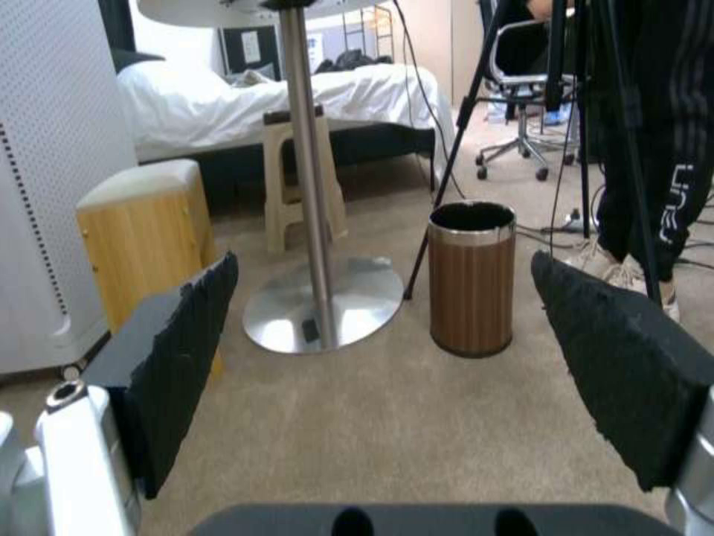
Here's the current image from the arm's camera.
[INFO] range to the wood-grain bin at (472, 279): 0.851 m
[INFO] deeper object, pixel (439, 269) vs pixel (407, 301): Pixel (407, 301)
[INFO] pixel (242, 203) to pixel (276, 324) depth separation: 1.290 m
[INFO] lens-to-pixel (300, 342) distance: 1.048 m
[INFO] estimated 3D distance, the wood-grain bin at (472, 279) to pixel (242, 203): 1.923 m
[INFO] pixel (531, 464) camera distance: 0.647 m
